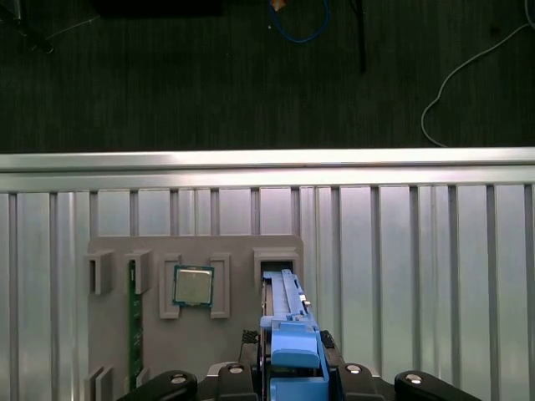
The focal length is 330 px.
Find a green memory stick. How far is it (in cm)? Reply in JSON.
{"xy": [131, 322], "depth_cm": 29.2}
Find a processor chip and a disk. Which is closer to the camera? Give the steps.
Processor chip: pixel (193, 286), depth ≈ 30.2 cm
Disk: pixel (287, 322), depth ≈ 14.3 cm
Compare the depths: 14.3 < 30.2
Closer: disk
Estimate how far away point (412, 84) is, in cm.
116.5
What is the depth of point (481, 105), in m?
1.170
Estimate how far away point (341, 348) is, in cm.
32.5
